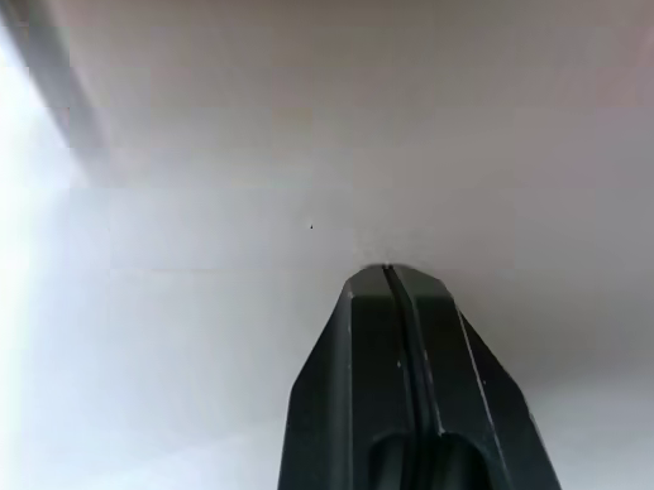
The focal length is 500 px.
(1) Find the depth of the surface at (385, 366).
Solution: Roughly 65 millimeters from the viewpoint.
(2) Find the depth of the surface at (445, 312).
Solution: Roughly 73 millimeters from the viewpoint.
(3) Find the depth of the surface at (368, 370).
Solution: Roughly 64 millimeters from the viewpoint.
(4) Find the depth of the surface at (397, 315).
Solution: Roughly 74 millimeters from the viewpoint.
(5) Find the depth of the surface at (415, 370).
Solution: Roughly 65 millimeters from the viewpoint.
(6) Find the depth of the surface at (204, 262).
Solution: Roughly 101 millimeters from the viewpoint.
